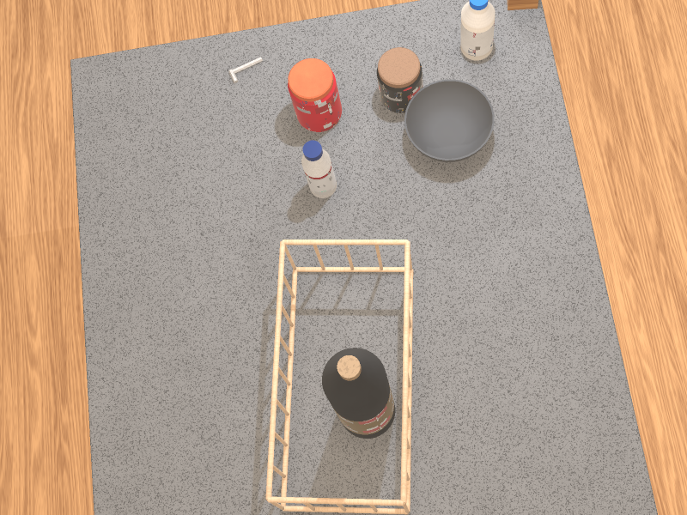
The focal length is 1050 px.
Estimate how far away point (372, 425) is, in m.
1.523
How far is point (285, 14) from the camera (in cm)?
294.3
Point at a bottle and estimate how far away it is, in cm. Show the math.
Pixel: (477, 29)
Opposite edges: (461, 29), (493, 30)
Size in the image = √((493 - 461)² + (30 - 29)²) = 32 px
Physical size ≈ 5.2 cm
Distance from the camera = focal length · physical size / size in the image = 1050 · 5.2 / 32 = 170.6 cm
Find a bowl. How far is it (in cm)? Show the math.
Pixel: (449, 120)
Opposite edges: (404, 120), (494, 120)
Size in the image = 494 - 404 = 90 px
Physical size ≈ 14.7 cm
Distance from the camera = focal length · physical size / size in the image = 1050 · 14.7 / 90 = 171.5 cm
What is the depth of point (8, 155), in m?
2.886
